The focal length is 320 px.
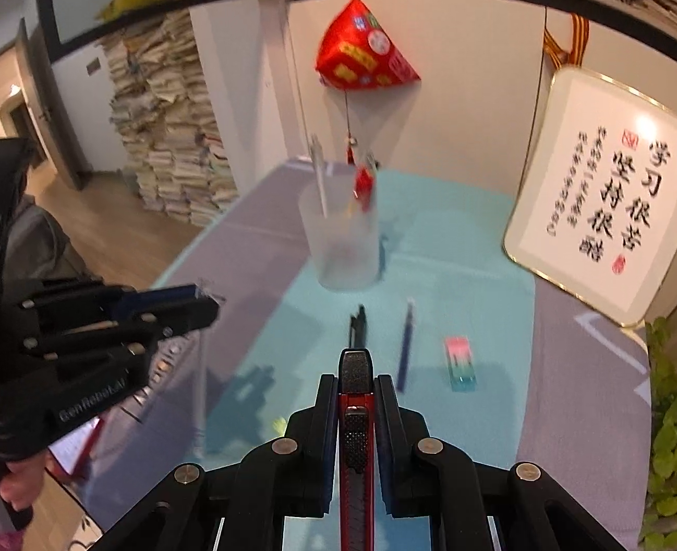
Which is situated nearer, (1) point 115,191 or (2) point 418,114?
(2) point 418,114

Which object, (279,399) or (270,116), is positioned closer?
(279,399)

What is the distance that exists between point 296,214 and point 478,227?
23.9 centimetres

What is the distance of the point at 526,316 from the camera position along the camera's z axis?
10.90 inches

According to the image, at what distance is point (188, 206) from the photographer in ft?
4.383

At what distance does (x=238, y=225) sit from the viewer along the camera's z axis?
1.401 ft

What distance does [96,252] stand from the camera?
1.438 m

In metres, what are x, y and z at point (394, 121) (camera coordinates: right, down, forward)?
(0.115, -0.333, 0.629)

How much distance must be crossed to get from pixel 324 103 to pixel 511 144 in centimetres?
42.1

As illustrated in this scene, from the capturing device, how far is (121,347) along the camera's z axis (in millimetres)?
107

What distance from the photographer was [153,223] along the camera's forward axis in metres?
1.489

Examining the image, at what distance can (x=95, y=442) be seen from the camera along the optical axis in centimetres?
22.2

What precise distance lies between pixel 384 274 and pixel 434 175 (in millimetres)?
439

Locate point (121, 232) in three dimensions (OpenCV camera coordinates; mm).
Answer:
(-1230, -269, 1515)

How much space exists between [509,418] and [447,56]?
589 millimetres

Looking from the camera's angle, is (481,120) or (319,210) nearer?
(319,210)

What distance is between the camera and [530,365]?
24.1cm

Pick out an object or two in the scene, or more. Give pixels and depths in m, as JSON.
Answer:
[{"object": "red utility knife", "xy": [358, 493], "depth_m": 0.087}]
